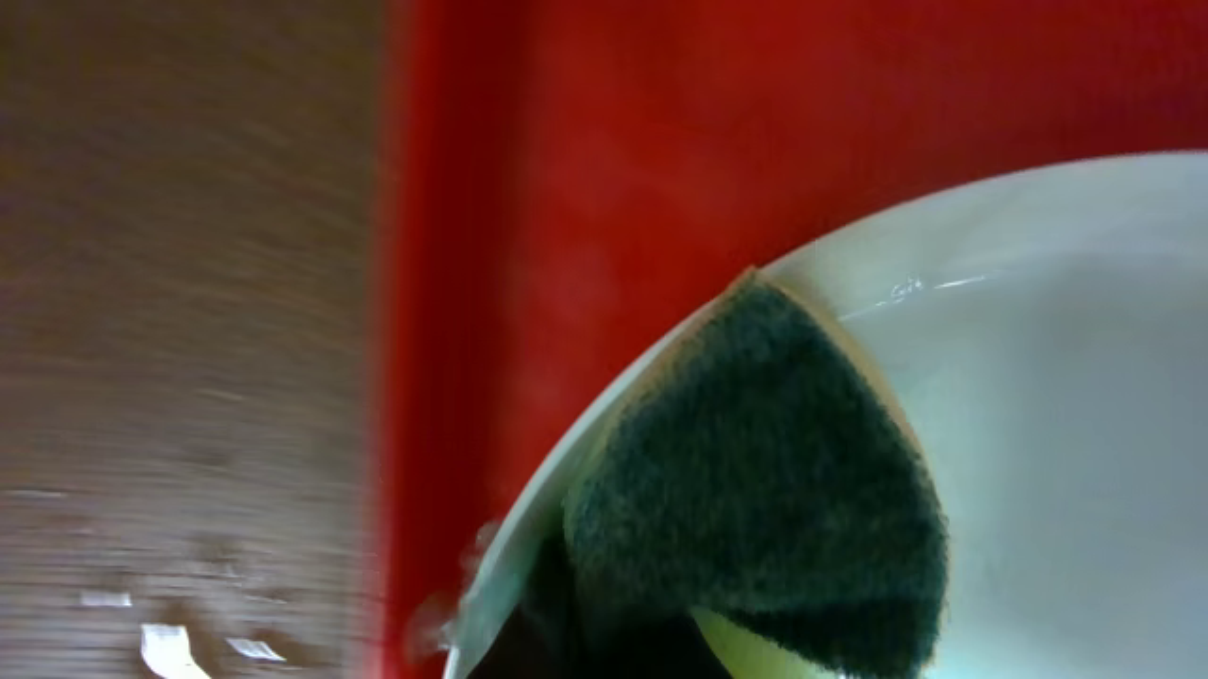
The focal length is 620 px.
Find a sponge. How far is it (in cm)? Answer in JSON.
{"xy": [752, 517], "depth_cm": 9.4}
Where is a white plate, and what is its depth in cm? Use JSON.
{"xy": [1016, 289], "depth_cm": 9.6}
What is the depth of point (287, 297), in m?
0.112
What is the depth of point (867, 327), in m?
0.099
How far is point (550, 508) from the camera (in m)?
0.102
